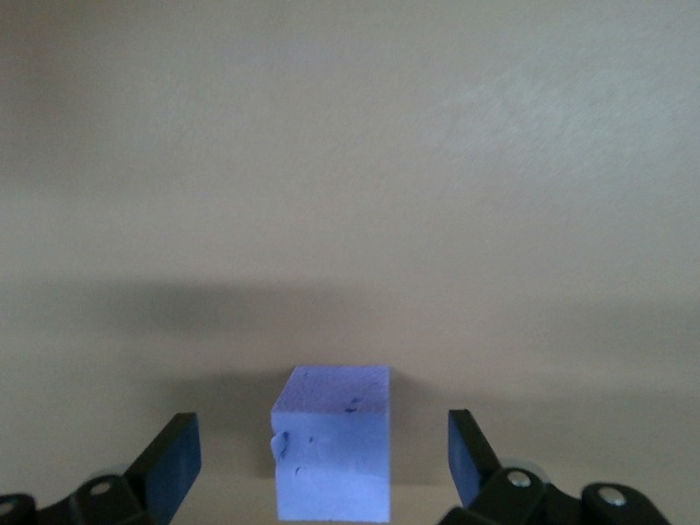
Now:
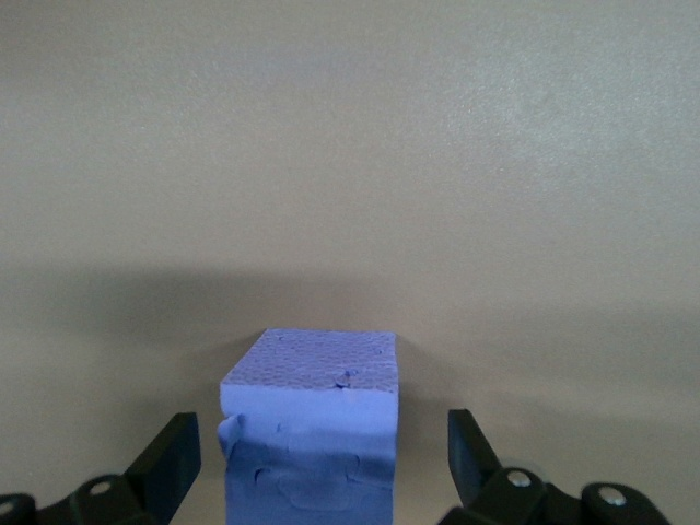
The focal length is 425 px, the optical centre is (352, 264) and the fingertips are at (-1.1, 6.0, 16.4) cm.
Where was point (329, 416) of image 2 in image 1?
[343, 431]
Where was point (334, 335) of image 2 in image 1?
[344, 370]
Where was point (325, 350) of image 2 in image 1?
[338, 383]
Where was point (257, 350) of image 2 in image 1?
[291, 384]
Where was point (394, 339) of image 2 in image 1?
[388, 371]
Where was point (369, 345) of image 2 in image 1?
[369, 377]
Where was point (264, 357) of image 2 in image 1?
[296, 390]
